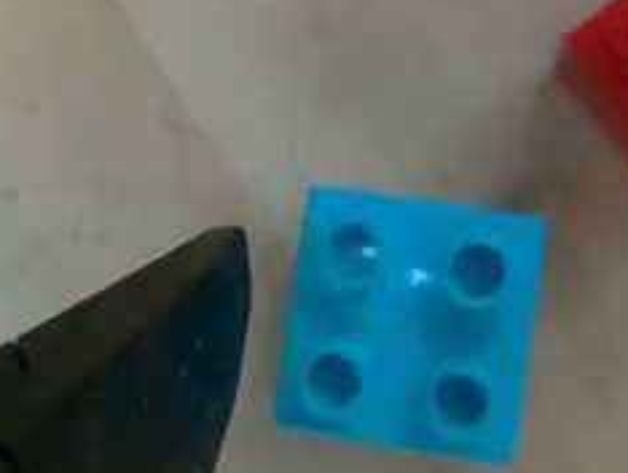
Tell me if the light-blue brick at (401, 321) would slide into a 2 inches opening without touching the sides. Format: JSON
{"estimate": true}
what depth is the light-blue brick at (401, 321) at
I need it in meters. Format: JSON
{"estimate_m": 0.110}
